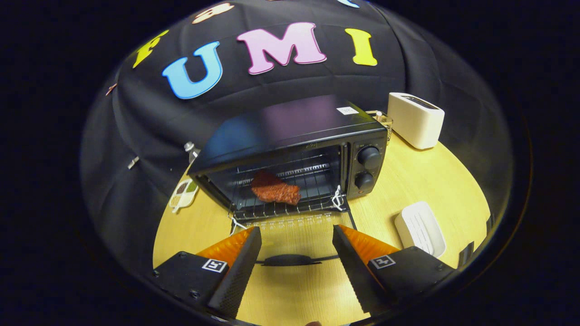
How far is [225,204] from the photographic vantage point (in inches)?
11.14

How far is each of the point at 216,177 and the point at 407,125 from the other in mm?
567

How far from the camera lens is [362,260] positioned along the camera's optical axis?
0.072 metres

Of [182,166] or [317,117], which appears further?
[182,166]

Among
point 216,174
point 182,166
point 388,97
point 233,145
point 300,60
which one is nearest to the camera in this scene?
point 233,145

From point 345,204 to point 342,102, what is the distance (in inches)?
9.36

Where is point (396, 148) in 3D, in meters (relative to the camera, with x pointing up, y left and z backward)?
(0.077, -0.325, -0.390)

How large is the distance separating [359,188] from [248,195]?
249 mm

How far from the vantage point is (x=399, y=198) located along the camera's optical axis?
0.865 ft

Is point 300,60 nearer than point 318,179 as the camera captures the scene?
No

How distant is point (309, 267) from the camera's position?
0.207 meters

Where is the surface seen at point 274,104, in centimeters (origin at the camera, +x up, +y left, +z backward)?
(34.1, 9.2, -61.5)

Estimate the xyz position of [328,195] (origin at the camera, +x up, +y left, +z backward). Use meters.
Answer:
(-0.057, -0.064, -0.273)

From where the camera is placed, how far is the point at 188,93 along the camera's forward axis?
481mm

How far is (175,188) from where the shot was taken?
0.717 metres

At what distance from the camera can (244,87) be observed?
0.535 metres

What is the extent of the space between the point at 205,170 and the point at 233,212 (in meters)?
0.138

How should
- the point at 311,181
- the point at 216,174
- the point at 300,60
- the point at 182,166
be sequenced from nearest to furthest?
the point at 216,174
the point at 311,181
the point at 300,60
the point at 182,166

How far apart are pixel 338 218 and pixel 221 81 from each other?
2.404ft

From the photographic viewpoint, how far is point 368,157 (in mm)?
193

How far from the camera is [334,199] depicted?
0.841ft

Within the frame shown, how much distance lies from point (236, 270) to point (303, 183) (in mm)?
269
